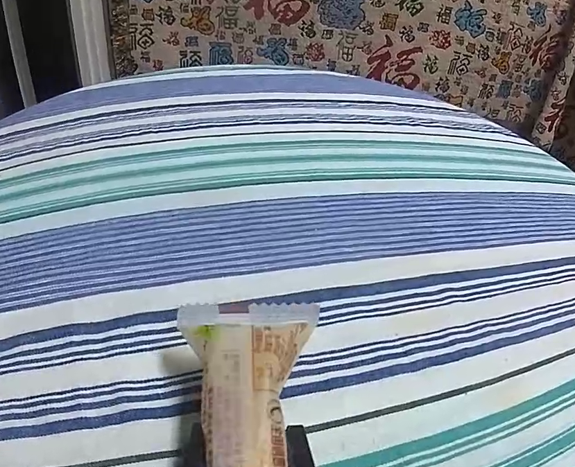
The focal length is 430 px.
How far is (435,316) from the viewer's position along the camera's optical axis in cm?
17.7

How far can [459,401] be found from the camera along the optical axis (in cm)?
14.5

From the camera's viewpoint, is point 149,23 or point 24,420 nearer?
point 24,420

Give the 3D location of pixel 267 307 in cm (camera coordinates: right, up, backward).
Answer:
(-0.6, -2.3, -12.9)

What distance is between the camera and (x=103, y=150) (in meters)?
0.26

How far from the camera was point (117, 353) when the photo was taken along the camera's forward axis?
14.4cm

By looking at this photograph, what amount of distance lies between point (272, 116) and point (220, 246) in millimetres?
152

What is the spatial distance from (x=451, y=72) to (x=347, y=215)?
0.76 m

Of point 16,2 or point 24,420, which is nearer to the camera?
point 24,420

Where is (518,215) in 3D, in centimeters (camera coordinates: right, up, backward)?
(15.4, 1.9, -25.7)

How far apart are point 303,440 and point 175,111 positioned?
267mm

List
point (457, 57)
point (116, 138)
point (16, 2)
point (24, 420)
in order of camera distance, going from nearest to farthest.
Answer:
point (24, 420), point (116, 138), point (16, 2), point (457, 57)

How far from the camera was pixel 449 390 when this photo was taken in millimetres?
148

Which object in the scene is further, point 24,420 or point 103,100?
point 103,100

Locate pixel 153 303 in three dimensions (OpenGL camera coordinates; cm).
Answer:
(-5.4, -2.7, -16.4)

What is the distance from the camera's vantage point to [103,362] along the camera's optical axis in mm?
139

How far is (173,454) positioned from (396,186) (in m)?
0.20

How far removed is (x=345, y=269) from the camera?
192 millimetres

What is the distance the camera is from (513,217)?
254 mm

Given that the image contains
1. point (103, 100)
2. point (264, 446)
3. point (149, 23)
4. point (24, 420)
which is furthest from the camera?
point (149, 23)

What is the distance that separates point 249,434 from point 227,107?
270mm

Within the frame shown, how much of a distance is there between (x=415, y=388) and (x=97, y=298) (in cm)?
13.3

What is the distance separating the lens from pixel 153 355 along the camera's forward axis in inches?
5.72
